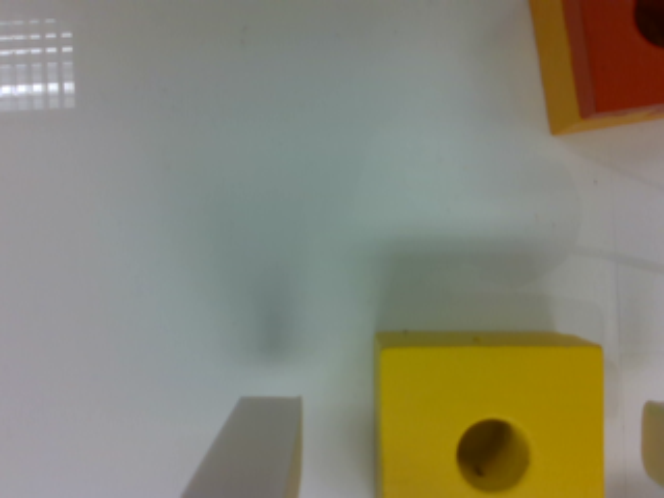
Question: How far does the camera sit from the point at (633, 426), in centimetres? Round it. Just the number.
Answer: 17

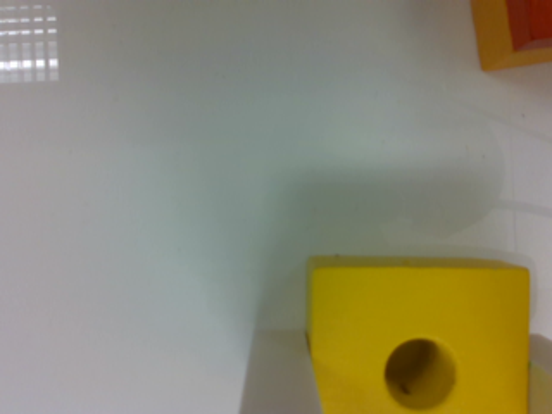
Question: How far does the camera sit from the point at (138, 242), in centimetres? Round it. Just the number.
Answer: 15

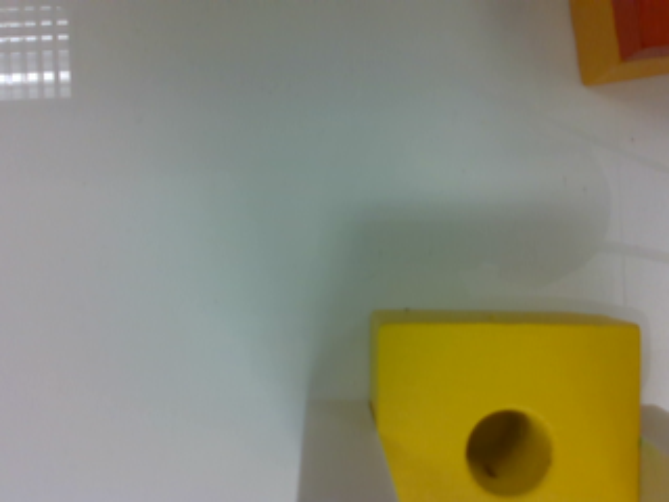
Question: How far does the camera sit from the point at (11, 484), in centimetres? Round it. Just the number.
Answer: 15

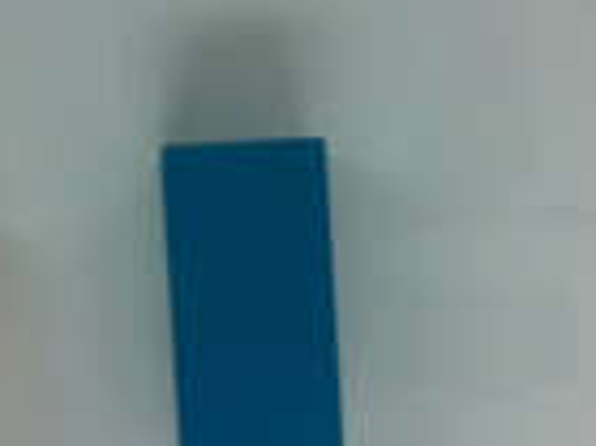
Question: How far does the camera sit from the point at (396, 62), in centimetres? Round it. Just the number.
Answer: 26

